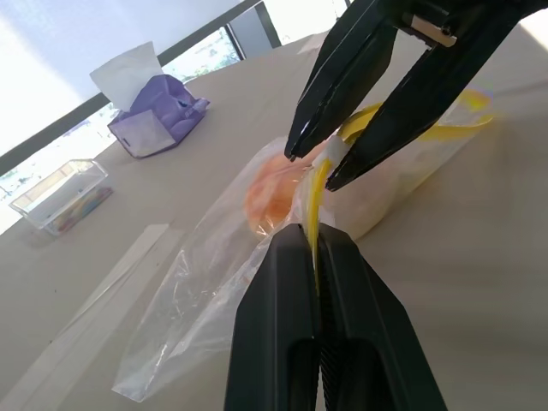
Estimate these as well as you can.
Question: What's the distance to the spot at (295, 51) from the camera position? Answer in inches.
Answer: Maybe 22.1 inches.

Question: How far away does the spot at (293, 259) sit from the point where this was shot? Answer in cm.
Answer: Roughly 7.3 centimeters.

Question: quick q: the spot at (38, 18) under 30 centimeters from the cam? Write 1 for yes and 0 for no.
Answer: 0

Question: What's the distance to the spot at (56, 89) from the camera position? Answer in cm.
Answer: About 71.3 centimeters from the camera.

